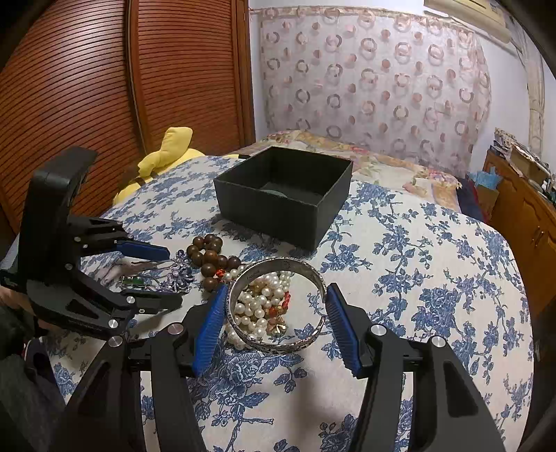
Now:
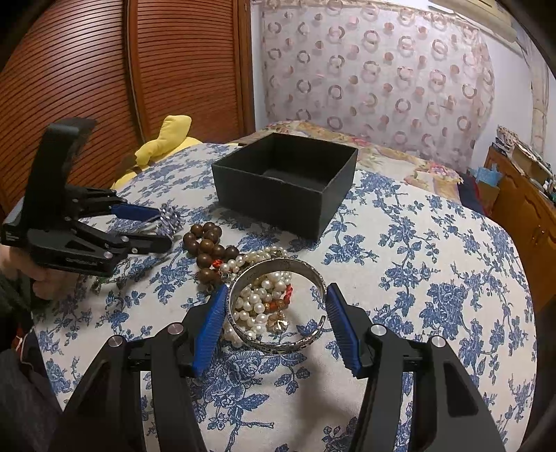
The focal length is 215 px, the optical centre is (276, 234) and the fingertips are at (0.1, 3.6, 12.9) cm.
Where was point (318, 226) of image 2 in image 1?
[314, 237]
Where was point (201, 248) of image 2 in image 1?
[206, 259]
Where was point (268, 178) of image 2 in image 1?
[266, 192]
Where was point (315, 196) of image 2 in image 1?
[311, 209]
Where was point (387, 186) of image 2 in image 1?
[382, 195]
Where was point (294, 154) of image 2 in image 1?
[291, 167]
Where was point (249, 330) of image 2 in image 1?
[250, 333]
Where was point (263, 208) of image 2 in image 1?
[262, 221]
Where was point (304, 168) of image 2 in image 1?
[302, 180]
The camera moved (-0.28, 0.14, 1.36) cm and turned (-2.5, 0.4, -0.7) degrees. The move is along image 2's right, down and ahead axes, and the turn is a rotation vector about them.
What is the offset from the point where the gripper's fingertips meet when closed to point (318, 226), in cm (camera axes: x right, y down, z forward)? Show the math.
In image 1: (314, 237)
Lens distortion: small
Without the rotation = (314, 237) rotated by (2.5, -0.4, 0.7) degrees = (312, 228)
Disparity in x = 312 - 318 = -6 px, too small to triangulate
Depth ≈ 18.9 cm
Right of the camera = (x - centre x) · depth / focal length = (318 - 276) · 18.9 / 215 = 3.7 cm
Down from the camera = (y - centre y) · depth / focal length = (226 - 234) · 18.9 / 215 = -0.7 cm
From the fingertips = (right, down, depth) - fingertips = (3.7, -0.7, 18.9) - (0.1, 3.6, 12.9) = (3.6, -4.3, 6.0) cm
Between the fingers? no
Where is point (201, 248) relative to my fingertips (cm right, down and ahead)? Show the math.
In image 1: (206, 259)
Lens distortion: small
Without the rotation = (206, 259) rotated by (2.5, -0.4, 0.7) degrees = (204, 249)
Disparity in x = 204 - 201 = 3 px, too small to triangulate
Depth ≈ 17.7 cm
Right of the camera ≈ -6.5 cm
Down from the camera ≈ 1.2 cm
From the fingertips = (right, down, depth) - fingertips = (-6.5, 1.2, 17.7) - (0.1, 3.6, 12.9) = (-6.6, -2.4, 4.8) cm
Between the fingers? no
